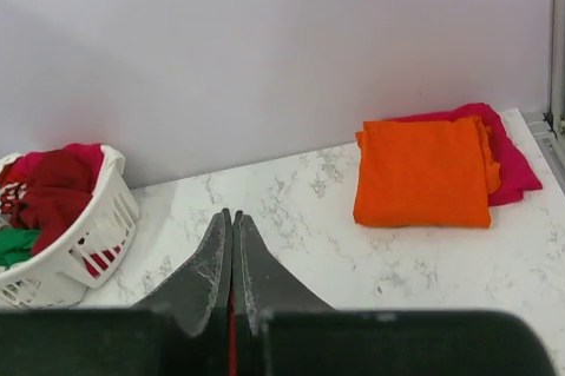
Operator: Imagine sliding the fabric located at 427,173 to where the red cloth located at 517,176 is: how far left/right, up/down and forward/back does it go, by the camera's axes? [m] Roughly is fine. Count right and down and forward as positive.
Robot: (0.12, 0.00, -0.03)
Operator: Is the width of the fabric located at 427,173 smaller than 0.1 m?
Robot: no
